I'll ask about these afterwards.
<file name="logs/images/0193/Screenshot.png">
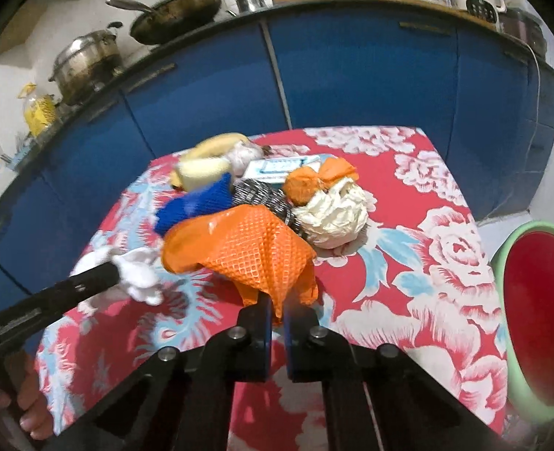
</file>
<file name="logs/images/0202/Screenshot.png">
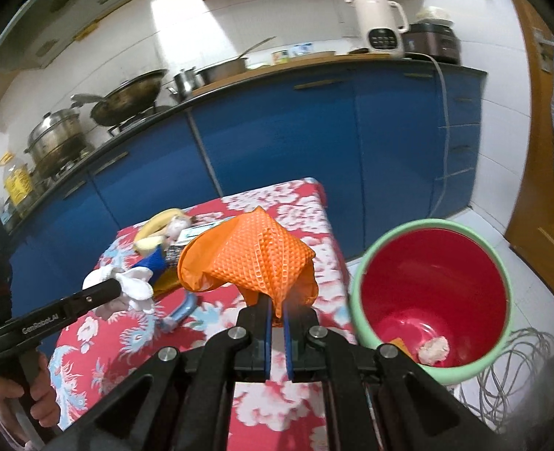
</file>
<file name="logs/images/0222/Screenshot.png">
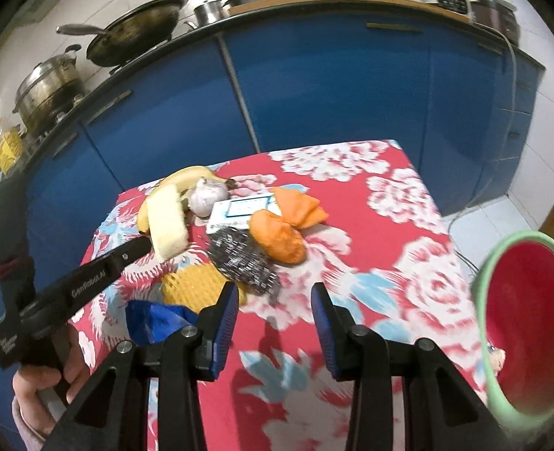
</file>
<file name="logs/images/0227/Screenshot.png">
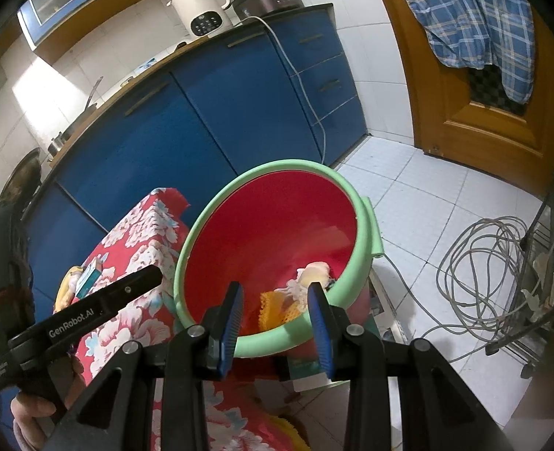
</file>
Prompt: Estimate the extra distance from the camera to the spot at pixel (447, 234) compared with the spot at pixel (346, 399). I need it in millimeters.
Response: 171 mm

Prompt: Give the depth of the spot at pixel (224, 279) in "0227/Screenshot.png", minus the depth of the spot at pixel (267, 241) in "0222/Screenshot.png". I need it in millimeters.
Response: 155 mm

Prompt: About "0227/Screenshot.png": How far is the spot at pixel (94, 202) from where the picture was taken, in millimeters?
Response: 519 mm

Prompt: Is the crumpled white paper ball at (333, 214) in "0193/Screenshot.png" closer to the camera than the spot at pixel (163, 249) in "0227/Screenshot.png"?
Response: yes

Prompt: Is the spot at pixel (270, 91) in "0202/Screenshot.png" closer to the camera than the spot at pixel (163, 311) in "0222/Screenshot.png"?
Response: no

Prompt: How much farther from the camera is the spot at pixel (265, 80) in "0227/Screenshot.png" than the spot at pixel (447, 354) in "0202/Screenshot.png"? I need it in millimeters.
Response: 394 mm

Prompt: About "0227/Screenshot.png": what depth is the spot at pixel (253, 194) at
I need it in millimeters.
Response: 342 mm

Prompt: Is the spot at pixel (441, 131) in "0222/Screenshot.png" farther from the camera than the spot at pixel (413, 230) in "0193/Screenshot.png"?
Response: yes

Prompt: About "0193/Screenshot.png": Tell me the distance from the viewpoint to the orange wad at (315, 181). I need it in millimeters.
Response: 198 mm

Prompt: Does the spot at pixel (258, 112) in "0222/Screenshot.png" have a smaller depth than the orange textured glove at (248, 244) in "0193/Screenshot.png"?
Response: no

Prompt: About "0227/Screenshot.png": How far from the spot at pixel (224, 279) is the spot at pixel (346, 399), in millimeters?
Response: 493 mm

